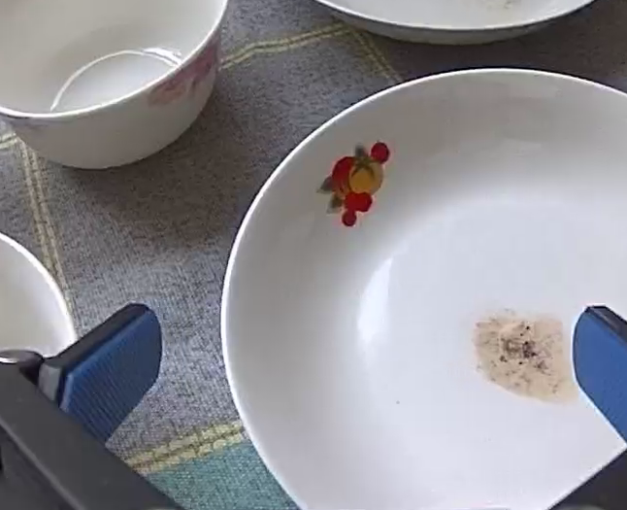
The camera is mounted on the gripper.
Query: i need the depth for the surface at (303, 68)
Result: It's 30.2 cm away.
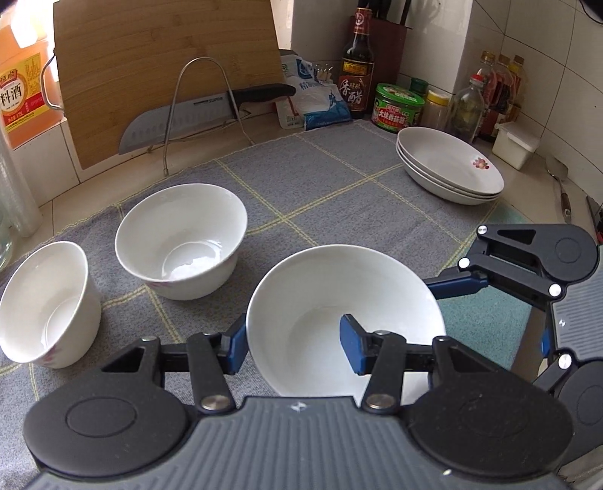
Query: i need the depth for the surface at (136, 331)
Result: It's 19.4 cm away.
